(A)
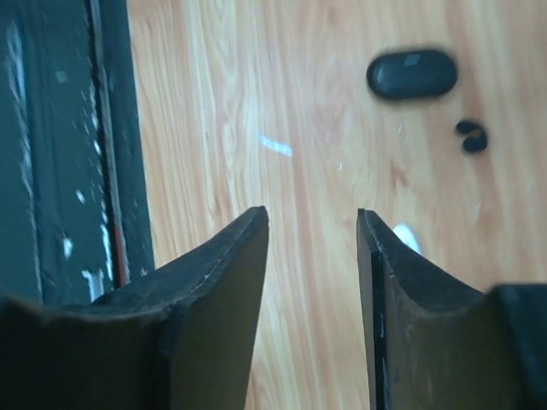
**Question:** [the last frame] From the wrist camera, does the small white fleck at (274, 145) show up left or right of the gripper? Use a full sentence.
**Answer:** Relative to the end effector, the small white fleck at (274, 145) falls on the left.

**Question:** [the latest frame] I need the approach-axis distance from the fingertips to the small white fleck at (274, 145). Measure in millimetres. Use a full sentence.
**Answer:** Depth-wise, along the approach, the small white fleck at (274, 145) lies in front of the fingers by 149 mm.

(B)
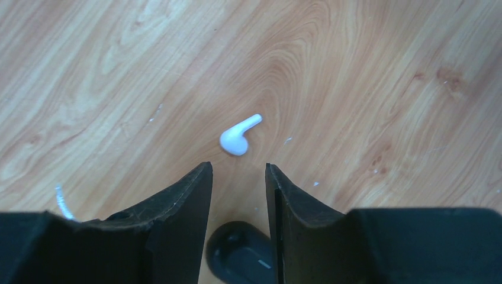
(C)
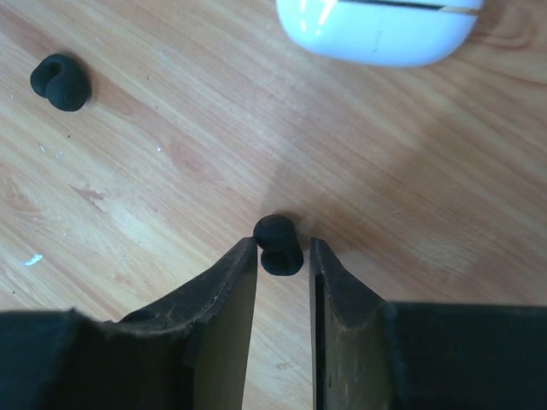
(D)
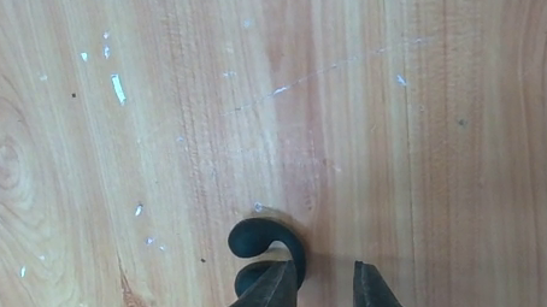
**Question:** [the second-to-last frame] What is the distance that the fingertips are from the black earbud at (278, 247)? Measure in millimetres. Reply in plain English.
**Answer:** Straight-line range from the fingertips to the black earbud at (278, 247): 1 mm.

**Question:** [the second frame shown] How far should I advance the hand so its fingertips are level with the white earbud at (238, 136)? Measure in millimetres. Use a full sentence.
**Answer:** The forward distance from the fingertips along the gripper's pointing direction to the white earbud at (238, 136) is 26 mm.

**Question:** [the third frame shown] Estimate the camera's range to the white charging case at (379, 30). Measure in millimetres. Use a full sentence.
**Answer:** The distance between the lens and the white charging case at (379, 30) is 89 mm.

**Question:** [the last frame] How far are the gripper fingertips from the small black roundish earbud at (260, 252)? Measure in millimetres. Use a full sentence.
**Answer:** The small black roundish earbud at (260, 252) lies roughly 22 mm from the fingertips.

